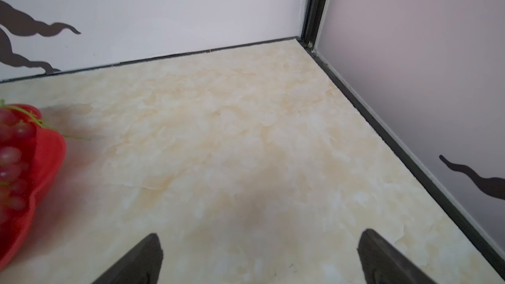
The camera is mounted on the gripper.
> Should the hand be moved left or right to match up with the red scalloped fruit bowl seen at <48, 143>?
Left
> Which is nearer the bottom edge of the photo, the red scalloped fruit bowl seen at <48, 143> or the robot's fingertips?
The robot's fingertips
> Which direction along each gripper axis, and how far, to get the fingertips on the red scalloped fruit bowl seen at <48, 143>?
Left by 23.8 cm, down by 3.3 cm and forward by 13.8 cm
